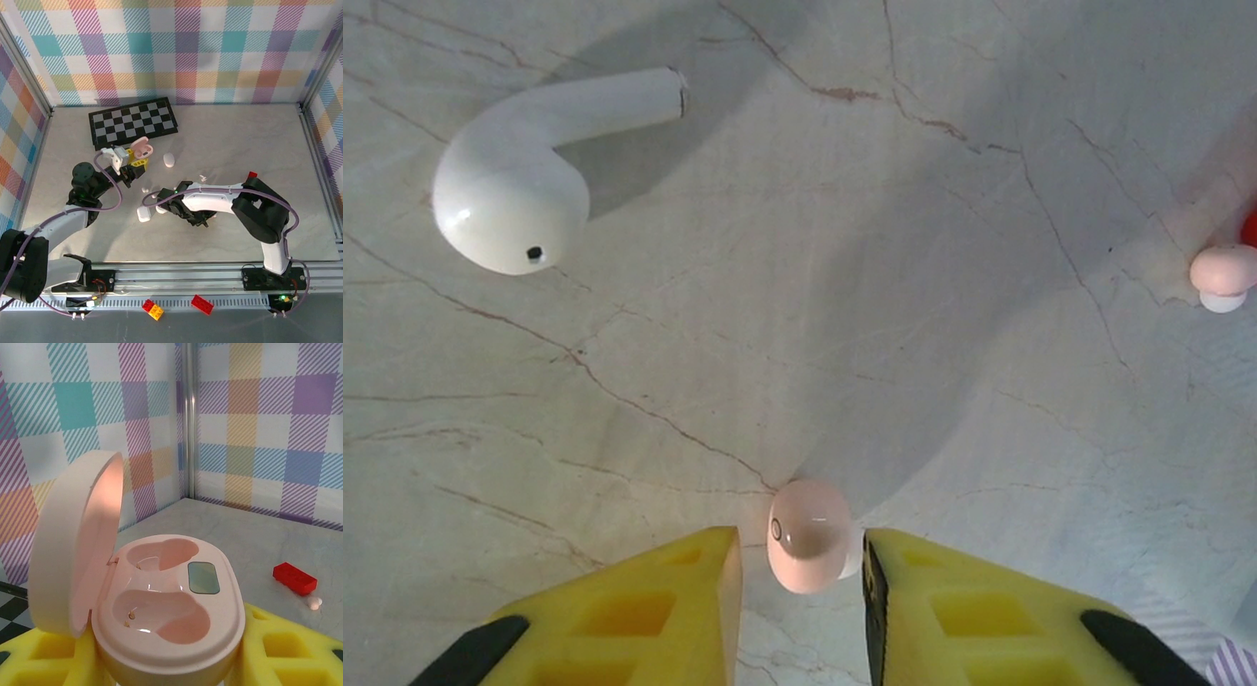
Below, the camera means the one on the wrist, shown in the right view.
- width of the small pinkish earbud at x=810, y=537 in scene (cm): 1.7
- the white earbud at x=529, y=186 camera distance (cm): 6.1
